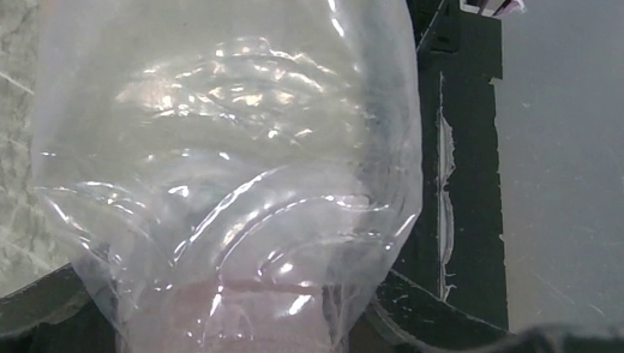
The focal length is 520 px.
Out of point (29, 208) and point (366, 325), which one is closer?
point (366, 325)

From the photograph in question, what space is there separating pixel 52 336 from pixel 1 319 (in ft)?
0.034

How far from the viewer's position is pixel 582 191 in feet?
1.547

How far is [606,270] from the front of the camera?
45.3 cm

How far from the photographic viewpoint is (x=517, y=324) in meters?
0.418

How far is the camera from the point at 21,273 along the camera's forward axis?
348 millimetres

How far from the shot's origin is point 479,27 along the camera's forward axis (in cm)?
50.2

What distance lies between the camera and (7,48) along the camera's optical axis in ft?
1.294

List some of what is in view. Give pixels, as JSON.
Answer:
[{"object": "clear bottle", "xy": [226, 138]}]

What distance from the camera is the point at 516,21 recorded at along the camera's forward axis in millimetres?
516

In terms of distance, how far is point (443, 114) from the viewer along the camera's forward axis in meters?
0.462

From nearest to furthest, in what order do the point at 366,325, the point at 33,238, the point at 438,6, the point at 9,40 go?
1. the point at 366,325
2. the point at 33,238
3. the point at 9,40
4. the point at 438,6

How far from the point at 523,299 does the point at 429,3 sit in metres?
0.270

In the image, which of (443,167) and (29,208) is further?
(443,167)

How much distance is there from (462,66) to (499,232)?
153 millimetres

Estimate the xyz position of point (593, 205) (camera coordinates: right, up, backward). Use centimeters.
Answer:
(24.2, -2.5, -46.9)

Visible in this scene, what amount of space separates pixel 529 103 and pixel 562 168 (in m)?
0.064

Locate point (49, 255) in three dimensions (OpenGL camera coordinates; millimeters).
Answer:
(-188, -56, -356)
